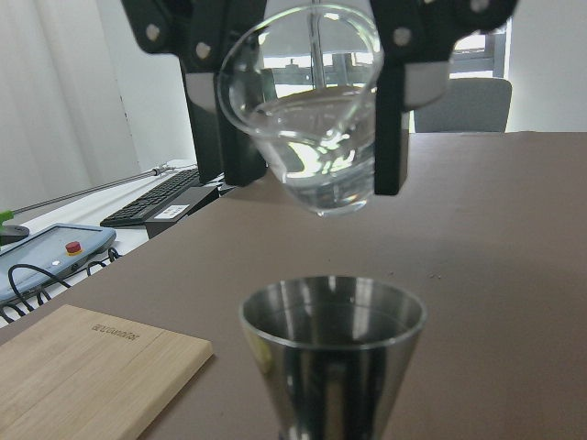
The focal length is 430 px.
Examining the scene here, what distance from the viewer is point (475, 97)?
1995 mm

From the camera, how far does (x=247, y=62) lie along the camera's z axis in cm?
17.0

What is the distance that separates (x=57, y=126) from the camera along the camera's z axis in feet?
7.67

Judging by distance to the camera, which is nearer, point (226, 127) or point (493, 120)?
point (226, 127)

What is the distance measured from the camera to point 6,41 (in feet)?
7.24

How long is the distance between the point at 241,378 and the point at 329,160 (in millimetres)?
310

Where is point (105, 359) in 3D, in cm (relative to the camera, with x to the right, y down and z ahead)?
(-19.7, 14.4, 44.7)

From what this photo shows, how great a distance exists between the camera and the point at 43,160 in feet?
8.12

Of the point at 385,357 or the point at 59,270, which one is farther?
the point at 59,270

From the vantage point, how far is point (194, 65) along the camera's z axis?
0.560ft

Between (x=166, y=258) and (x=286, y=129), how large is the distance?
0.57 m

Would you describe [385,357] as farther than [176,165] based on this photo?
No

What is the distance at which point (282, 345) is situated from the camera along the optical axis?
182 millimetres

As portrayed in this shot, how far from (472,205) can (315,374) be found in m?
0.65

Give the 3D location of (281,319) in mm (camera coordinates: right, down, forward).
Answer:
(-8, 58, 252)

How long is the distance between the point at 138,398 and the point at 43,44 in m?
2.40

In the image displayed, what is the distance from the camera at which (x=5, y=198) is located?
238.2cm

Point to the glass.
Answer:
(313, 119)
